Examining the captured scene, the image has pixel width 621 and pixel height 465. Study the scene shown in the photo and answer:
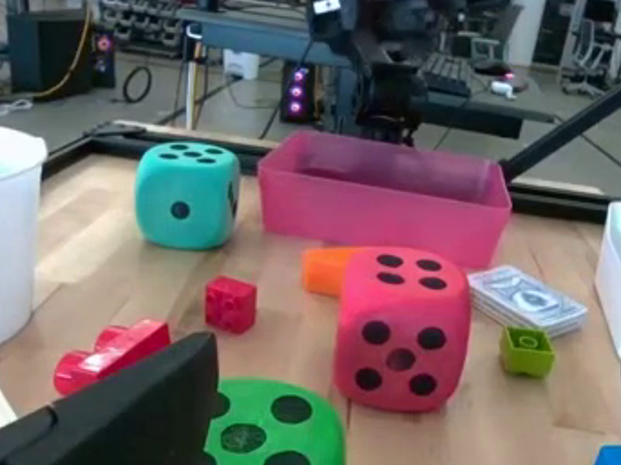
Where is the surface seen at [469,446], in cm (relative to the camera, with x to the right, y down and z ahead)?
(9.5, 12.7, 33.6)

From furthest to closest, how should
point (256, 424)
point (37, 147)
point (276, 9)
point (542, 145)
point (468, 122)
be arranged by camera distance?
point (276, 9) → point (468, 122) → point (542, 145) → point (37, 147) → point (256, 424)

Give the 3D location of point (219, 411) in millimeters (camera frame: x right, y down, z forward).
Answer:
(-35, 71, 234)

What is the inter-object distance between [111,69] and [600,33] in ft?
13.262

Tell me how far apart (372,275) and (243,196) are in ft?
1.178

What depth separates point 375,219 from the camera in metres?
0.561

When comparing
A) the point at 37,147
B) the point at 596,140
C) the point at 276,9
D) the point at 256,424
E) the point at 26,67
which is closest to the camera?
the point at 256,424

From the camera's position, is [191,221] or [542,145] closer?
[191,221]

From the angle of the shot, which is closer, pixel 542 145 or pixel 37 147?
pixel 37 147

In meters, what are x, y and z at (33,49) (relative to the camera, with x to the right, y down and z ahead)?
(-1.930, -1.282, 4.369)

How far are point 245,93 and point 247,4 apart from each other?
2513 millimetres

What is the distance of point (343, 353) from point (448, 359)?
63 millimetres

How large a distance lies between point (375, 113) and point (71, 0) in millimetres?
4722

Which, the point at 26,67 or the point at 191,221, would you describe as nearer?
the point at 191,221

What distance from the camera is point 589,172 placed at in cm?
377.9

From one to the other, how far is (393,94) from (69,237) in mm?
381

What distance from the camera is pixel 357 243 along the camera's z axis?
0.578m

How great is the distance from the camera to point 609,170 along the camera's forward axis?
3884mm

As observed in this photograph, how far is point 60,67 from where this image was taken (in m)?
4.592

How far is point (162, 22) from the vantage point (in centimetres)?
518.7

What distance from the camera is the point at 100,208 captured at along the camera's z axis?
2.024 ft

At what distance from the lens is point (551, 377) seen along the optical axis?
40.7 centimetres

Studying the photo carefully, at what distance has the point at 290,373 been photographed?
1.281 feet
